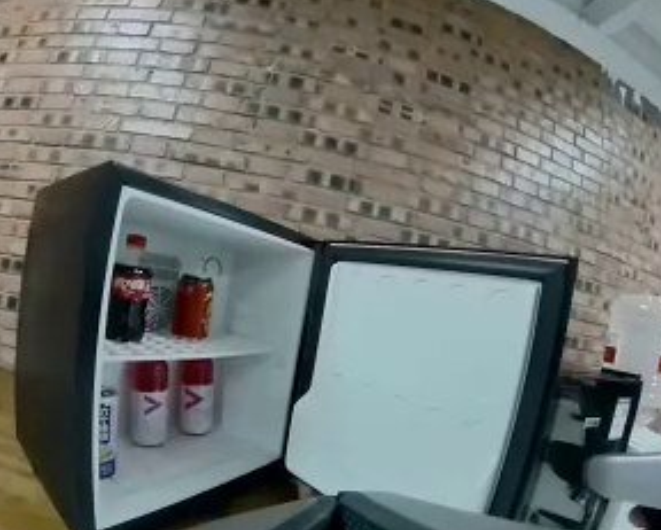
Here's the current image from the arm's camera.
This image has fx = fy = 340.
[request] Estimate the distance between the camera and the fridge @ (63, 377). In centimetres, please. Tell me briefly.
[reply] Roughly 33.1 cm.
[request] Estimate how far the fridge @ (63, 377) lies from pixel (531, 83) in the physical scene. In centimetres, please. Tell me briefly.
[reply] roughly 172.6 cm
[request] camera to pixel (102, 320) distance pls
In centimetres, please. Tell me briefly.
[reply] I'd say 33.3 cm.
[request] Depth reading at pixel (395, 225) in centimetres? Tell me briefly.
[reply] Pixel (395, 225) sits about 112.8 cm away.
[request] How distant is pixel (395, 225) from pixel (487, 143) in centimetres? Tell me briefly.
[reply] 49.8 cm
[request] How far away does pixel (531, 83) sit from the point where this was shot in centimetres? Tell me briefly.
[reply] About 127.0 cm.
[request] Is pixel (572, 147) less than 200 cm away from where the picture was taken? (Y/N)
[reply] Y
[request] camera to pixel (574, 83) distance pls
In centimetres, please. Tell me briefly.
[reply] That's 132.5 cm.
